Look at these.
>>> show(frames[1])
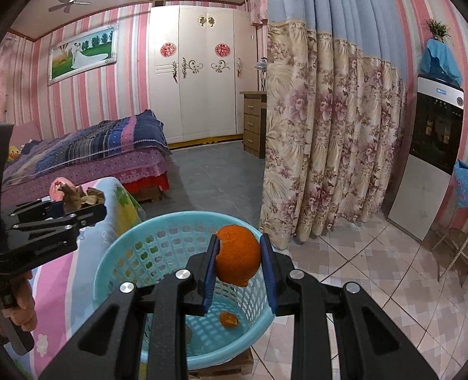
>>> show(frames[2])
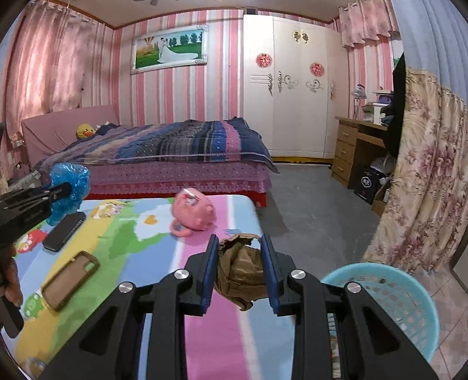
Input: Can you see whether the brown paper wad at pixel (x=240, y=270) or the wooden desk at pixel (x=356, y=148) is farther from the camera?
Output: The wooden desk.
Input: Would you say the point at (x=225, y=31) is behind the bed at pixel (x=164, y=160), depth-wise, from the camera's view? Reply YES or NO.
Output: YES.
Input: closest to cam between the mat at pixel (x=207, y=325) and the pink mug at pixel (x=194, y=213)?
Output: The mat.
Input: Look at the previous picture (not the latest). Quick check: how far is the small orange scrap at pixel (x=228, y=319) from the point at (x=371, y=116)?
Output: 0.96 m.
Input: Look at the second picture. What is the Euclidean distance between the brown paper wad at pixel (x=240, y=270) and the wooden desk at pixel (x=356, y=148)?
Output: 1.97 m.
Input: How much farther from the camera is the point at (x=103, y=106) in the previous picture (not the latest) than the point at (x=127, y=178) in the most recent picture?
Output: 1.12 m.
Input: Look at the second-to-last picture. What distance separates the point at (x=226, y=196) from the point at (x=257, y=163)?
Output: 0.72 m.
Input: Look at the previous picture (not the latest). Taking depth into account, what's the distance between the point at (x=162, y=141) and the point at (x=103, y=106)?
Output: 2.20 m.
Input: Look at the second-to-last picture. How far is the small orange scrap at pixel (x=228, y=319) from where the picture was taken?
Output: 0.33 m.
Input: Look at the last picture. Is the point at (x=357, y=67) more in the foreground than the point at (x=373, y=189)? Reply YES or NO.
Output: NO.
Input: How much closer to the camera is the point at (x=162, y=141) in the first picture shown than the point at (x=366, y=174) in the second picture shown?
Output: 0.39 m.
